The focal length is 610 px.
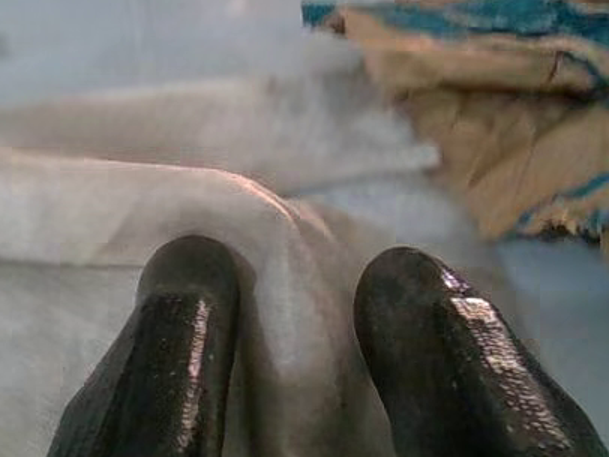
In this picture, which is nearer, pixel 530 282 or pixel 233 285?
pixel 233 285

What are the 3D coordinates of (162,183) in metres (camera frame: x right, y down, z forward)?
(-0.027, -0.008, 0.112)

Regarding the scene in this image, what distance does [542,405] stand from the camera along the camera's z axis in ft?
0.21

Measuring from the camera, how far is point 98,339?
0.327 feet

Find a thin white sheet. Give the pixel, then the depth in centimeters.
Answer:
[74,219], 11.1 centimeters

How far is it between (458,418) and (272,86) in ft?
0.38

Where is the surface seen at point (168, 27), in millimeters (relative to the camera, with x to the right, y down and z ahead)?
(-48, -71, 209)

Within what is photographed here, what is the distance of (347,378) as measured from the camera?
0.300 ft

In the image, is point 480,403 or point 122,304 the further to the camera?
point 122,304

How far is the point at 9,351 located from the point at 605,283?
11.5cm

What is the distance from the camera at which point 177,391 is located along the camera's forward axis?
0.06 meters

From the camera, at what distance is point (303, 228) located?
0.378ft

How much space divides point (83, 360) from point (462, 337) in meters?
0.06

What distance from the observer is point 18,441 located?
9.1cm

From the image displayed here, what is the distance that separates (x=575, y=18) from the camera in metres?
0.17

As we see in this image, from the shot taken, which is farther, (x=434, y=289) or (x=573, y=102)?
(x=573, y=102)

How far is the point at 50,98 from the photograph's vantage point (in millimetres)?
158
